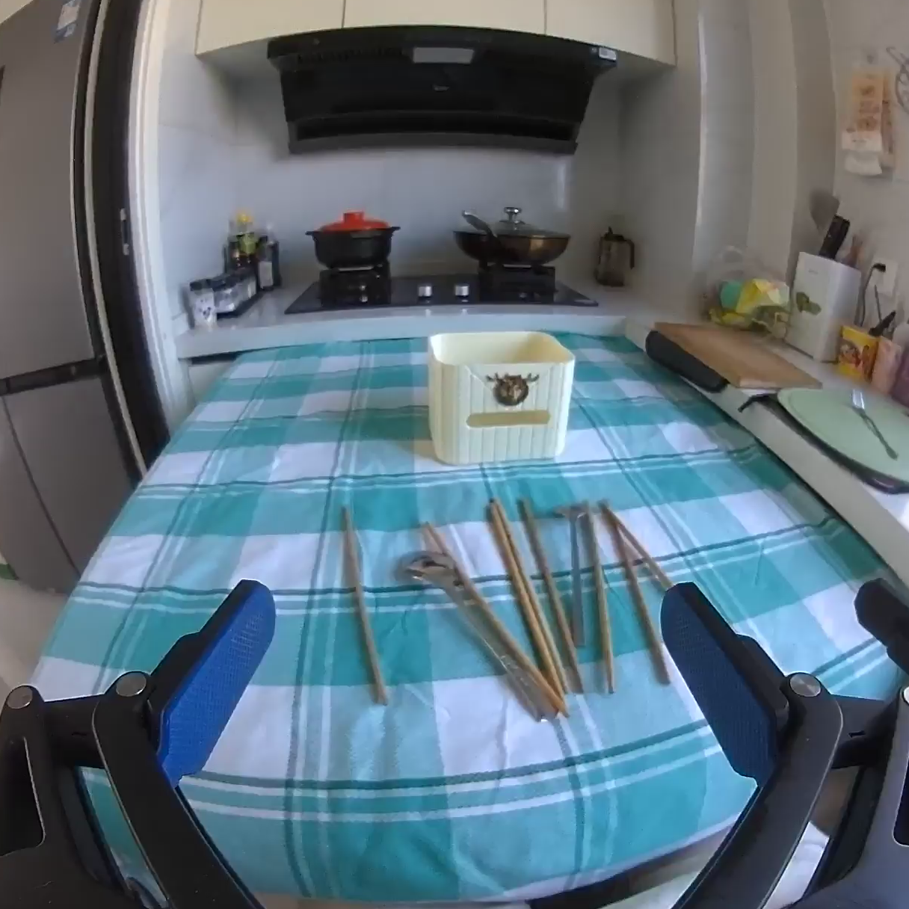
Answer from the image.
[request] To drag the wooden cutting board at (741, 358) toward the centre of the photo, which way should it be pulled, right or left?
[reply] left
[request] Is the wooden cutting board at (741, 358) farther from the right or left edge of the photo?
[reply] left
